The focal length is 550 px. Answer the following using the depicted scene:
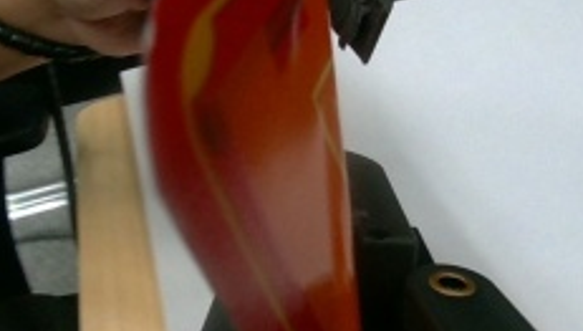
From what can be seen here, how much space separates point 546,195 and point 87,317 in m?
0.326

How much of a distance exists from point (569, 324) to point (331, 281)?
0.297 m

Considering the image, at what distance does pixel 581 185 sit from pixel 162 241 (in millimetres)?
296

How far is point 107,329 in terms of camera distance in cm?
36.0

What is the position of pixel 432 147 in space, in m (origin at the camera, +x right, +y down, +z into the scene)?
(0.110, -0.014, 0.433)

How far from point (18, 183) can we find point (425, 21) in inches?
48.08

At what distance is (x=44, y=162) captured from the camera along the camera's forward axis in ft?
4.838

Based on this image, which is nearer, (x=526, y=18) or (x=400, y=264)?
(x=400, y=264)

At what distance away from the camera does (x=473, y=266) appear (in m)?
0.344

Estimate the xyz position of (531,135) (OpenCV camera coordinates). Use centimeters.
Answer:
(18.4, -2.3, 43.0)

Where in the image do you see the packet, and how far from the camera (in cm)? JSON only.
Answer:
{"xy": [261, 157], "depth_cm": 5.1}

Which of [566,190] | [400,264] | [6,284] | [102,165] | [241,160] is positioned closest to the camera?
[241,160]

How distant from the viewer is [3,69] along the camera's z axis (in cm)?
37.4

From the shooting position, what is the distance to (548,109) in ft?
1.475

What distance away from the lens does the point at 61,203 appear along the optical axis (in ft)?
4.404

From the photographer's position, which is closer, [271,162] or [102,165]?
[271,162]

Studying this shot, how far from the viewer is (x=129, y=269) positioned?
0.395m

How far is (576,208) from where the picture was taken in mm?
370
